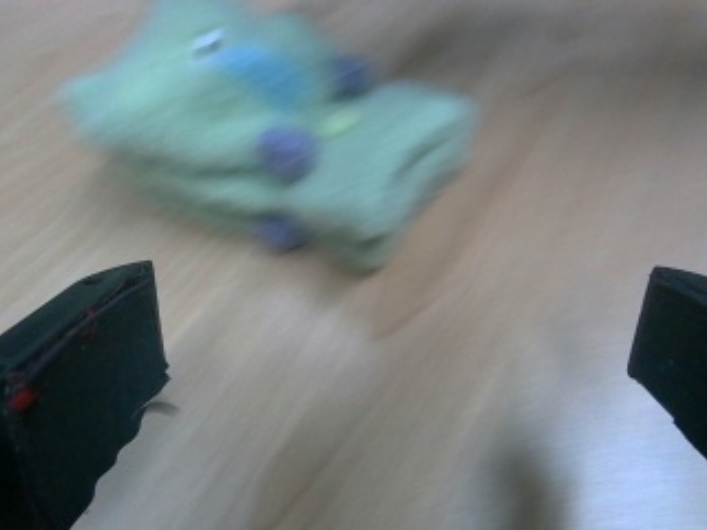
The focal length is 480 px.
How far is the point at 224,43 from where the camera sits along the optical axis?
14.1 cm

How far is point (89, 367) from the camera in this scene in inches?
2.66

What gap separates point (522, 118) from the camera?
7.52 inches

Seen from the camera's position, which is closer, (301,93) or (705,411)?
(705,411)

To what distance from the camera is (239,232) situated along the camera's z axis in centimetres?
16.5

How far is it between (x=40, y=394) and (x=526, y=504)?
0.103 m

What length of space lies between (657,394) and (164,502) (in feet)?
0.364

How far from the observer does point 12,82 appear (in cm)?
22.9

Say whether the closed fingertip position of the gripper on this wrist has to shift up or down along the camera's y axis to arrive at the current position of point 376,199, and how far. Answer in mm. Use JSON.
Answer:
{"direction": "up", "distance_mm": 26}

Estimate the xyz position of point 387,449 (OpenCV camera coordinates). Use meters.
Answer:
(0.009, 0.046, 0.121)

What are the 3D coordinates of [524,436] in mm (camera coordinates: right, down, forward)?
(43, 43, 120)

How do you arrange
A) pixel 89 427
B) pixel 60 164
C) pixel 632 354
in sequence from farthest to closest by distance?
pixel 60 164
pixel 632 354
pixel 89 427

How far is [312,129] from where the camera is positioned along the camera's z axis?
144 millimetres

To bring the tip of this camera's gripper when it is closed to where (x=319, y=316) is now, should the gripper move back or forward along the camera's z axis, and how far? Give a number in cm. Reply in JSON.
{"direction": "forward", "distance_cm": 3.1}

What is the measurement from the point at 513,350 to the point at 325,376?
2.08 inches

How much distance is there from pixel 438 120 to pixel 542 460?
0.098 metres

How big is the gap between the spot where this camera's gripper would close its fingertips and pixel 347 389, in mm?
33

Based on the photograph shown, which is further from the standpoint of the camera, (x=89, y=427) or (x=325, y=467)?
(x=325, y=467)

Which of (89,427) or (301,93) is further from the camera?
(301,93)

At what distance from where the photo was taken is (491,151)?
18.1cm

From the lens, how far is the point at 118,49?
0.240m

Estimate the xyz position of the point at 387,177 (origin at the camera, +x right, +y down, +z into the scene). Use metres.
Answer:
(0.010, -0.026, 0.141)

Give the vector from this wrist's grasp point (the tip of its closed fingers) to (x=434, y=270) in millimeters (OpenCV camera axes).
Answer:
(16, -6, 38)

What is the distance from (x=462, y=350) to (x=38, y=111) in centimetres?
21.2

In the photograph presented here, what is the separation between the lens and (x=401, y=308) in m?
0.144

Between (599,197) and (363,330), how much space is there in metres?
0.095

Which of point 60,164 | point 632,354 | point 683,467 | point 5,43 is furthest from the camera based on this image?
point 5,43
